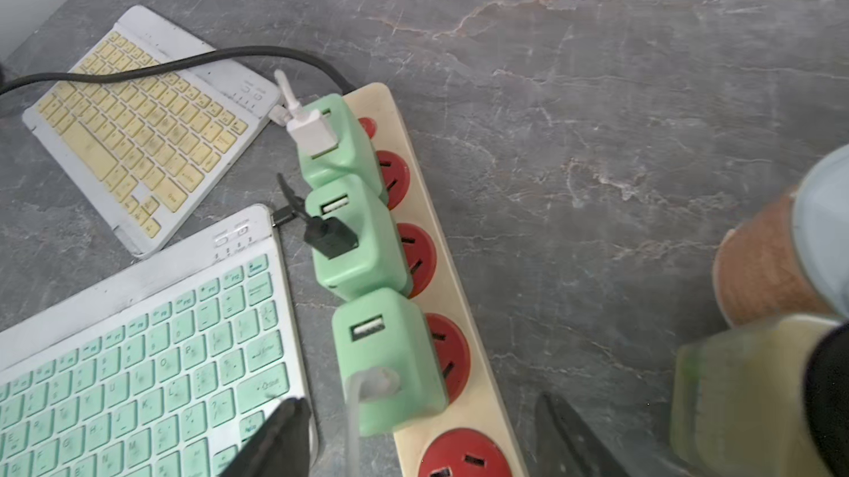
After applying np.flipud to the image, which would appear higher, the green charger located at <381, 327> or the power strip? Format: JSON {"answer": "the power strip"}
Hit the larger yellow-keyed keyboard located at <152, 134> sideways toward the farthest side edge of the frame. Which way is that, left or right? Format: JSON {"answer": "right"}
Moving the mint keyboard located at <107, 434> the greatest distance sideways to touch a side border, which border, right or left, would it touch? Format: JSON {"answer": "right"}
